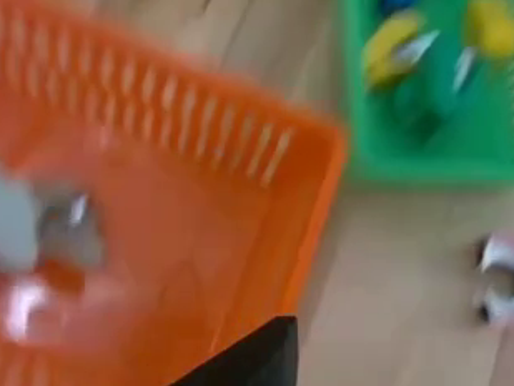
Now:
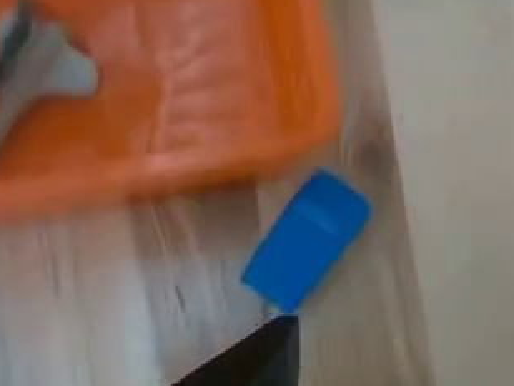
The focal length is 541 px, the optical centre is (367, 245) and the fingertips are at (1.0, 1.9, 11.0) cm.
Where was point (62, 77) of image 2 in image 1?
[73, 250]
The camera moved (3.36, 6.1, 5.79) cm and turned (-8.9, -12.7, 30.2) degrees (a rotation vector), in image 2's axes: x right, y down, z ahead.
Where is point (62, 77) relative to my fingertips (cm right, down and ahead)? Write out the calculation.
In image 1: (73, 250)
Lens distortion: small
Corrected for the turn = (73, 250) rotated by (8.9, 12.7, -30.2) degrees = (228, 277)
Parallax in y = 277 - 77 = 200 px
Pixels from centre = 277 - 245 = 32 px
Depth = (focal length * move down - pixels from centre * move ahead) / parallax = (541 * 6.1 - 32 * 5.79) / 200 = (3300.1 - 185.28) / 200 = 3114.82 / 200 = 15.6 cm
Right of the camera = (x - centre x) * depth / focal length = (62 - 367) * 15.6 / 541 = -8.8 cm
Down from the camera = (y - centre y) * depth / focal length = (77 - 245) * 15.6 / 541 = -4.8 cm
Offset = (right, down, depth) - fingertips = (-8.8, -4.8, 15.6) - (1.0, 1.9, 11.0) = (-9.8, -6.7, 4.6) cm
Would closing now pinch that exact spot? no
